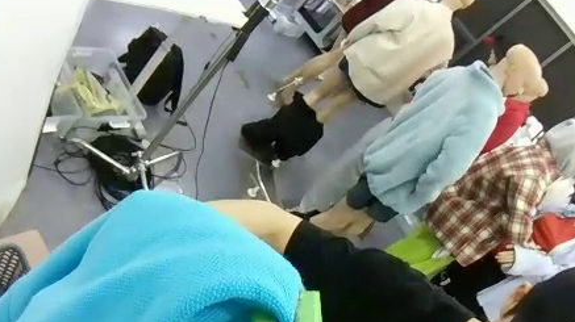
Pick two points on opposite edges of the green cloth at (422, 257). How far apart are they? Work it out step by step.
Real size ≈ 23.0 cm
Edge pixels: (405, 236), (435, 273)
Size in pixels = √((435 − 405)² + (273 − 236)²) = 48 px
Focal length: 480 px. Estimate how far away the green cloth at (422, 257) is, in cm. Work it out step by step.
Distance = focal length × real size ÷ size in pixels = 480 × 23.0 ÷ 48 = 230.0 cm
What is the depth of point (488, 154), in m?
2.194
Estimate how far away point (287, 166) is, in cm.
327.8
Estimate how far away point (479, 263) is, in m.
2.116
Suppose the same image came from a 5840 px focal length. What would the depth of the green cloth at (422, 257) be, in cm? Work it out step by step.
Distance = focal length × real size ÷ size in pixels = 5840 × 23.0 ÷ 48 = 2798.3 cm
